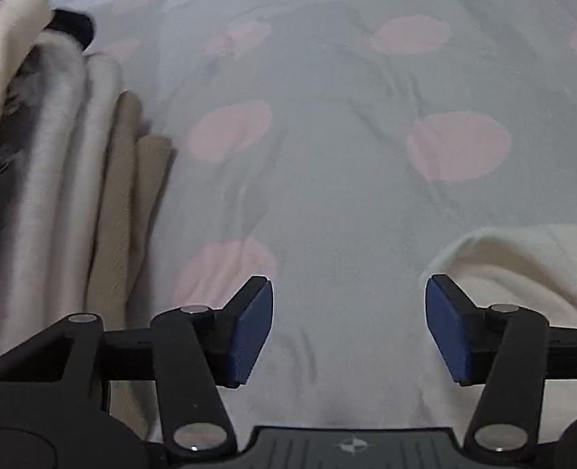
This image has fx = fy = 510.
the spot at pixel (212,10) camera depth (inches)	22.1
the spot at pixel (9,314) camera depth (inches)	8.4
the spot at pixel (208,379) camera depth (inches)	3.2
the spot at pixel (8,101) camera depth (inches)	10.6
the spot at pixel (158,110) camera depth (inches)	17.9
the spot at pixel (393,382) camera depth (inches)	9.7
